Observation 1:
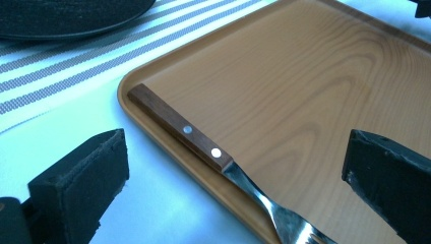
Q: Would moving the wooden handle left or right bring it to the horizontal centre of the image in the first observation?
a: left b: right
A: b
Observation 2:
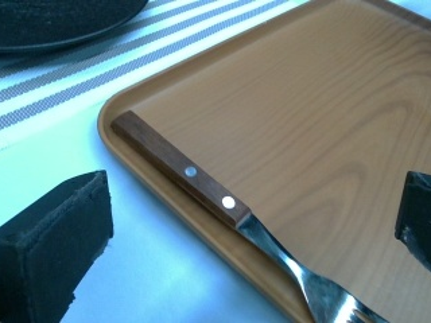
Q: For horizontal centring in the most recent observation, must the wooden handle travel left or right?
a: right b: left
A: a
